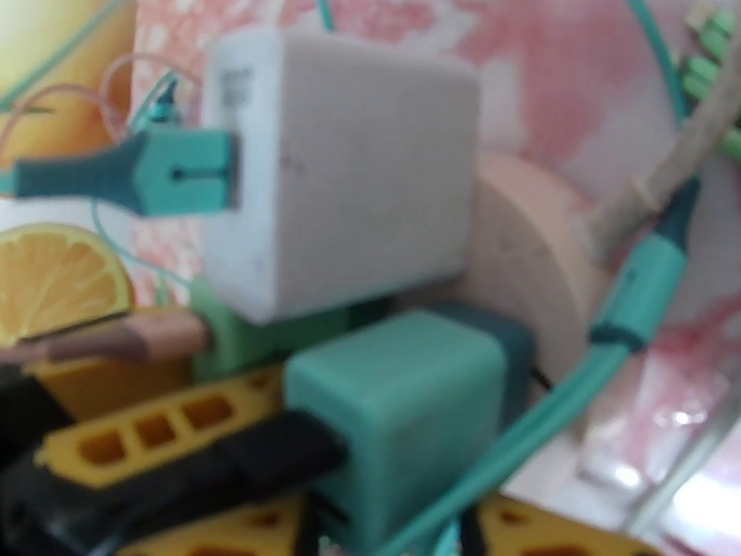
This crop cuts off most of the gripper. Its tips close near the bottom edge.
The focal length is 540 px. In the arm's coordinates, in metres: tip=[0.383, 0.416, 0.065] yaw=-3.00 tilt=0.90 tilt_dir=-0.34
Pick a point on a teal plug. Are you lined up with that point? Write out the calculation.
Teal plug: at (399, 415)
Spot straight below the gripper: (403, 522)
Offset right in the picture ≈ 0.007 m
Offset up in the picture ≈ 0.027 m
Picture right, in the arm's axes = (cos(yaw), sin(yaw)) = (cos(-3.00), sin(-3.00)) = (-0.990, -0.141)
Picture up, in the arm's axes = (-sin(yaw), cos(yaw)) = (0.141, -0.990)
Move = offset right * picture right + offset up * picture up = 0.007 * (-0.990, -0.141) + 0.027 * (0.141, -0.990) = (-0.003, -0.028) m
New position = tip + move = (0.383, 0.416) + (-0.003, -0.028) = (0.380, 0.388) m
Length of the move = sqrt((-0.003)^2 + (-0.028)^2) = 0.028 m
Lined up (within 0.02 m)? 0.028 >= 0.02, so no
